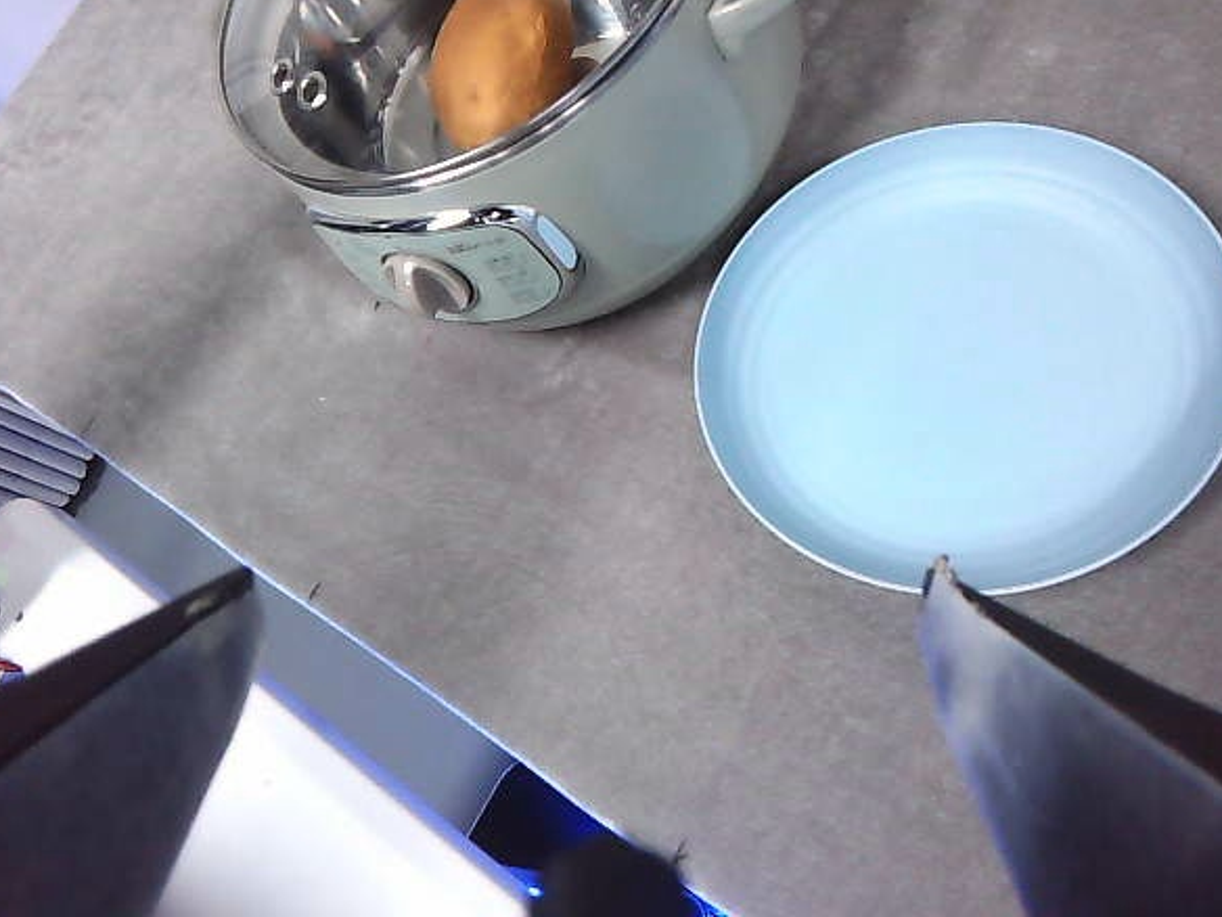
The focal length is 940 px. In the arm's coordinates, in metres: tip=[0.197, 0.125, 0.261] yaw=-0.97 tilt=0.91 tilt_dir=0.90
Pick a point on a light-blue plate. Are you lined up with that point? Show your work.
Light-blue plate: pixel (976, 352)
Where the gripper would land if it went straight down: (833, 791)
Gap right in the picture ≈ 0.076 m
Gap up in the picture ≈ 0.161 m
Picture right, in the arm's axes = (cos(yaw), sin(yaw)) = (cos(-0.97), sin(-0.97)) = (0.565, -0.825)
Picture up, in the arm's axes = (-sin(yaw), cos(yaw)) = (0.825, 0.565)
Move = gap right · picture right + gap up · picture up = 0.076 · (0.565, -0.825) + 0.161 · (0.825, 0.565) = (0.176, 0.028) m
Target = tip + move = (0.197, 0.125) + (0.176, 0.028) = (0.373, 0.153) m
Length of the move = √(0.176² + 0.028²) = 0.178 m
Lined up (within 0.02 m)? 0.178 ≥ 0.02, so no
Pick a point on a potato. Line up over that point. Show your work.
Potato: pixel (499, 53)
Where the gripper would land if it went straight down: (833, 791)
Gap right in the picture ≈ -0.097 m
Gap up in the picture ≈ 0.292 m
Picture right, in the arm's axes = (cos(yaw), sin(yaw)) = (cos(-0.97), sin(-0.97)) = (0.565, -0.825)
Picture up, in the arm's axes = (-sin(yaw), cos(yaw)) = (0.825, 0.565)
Move = gap right · picture right + gap up · picture up = -0.097 · (0.565, -0.825) + 0.292 · (0.825, 0.565) = (0.186, 0.245) m
Target = tip + move = (0.197, 0.125) + (0.186, 0.245) = (0.383, 0.370) m
Length of the move = √(0.186² + 0.245²) = 0.308 m
Lined up already (within 0.02 m)? 0.308 ≥ 0.02, so no
